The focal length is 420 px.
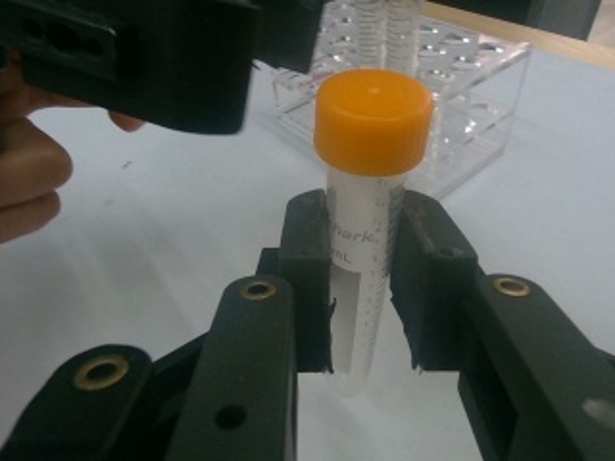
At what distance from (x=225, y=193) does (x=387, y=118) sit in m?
0.22

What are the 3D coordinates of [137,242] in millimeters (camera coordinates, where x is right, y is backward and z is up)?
(-98, -247, -7)

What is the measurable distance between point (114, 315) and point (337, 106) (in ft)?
0.62

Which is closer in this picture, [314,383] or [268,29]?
[268,29]

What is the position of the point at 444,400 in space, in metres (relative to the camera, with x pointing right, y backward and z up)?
(0.056, -0.165, -0.069)

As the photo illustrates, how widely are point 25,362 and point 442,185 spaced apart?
23.3 centimetres

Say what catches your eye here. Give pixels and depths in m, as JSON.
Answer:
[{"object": "tube", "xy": [371, 112], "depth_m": 0.062}]

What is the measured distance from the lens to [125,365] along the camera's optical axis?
0.06m

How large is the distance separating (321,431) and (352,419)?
0.01 m

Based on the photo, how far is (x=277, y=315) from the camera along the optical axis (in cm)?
6.2

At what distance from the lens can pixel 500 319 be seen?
0.199 feet

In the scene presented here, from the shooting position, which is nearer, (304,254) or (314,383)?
(304,254)

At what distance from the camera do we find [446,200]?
0.25 meters

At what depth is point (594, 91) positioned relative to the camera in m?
0.32

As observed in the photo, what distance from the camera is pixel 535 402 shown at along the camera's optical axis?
48mm

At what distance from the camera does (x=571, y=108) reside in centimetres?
30.8

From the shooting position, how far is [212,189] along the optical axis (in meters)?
0.28

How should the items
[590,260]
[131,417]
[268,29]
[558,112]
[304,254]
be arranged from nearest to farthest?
[131,417]
[304,254]
[268,29]
[590,260]
[558,112]
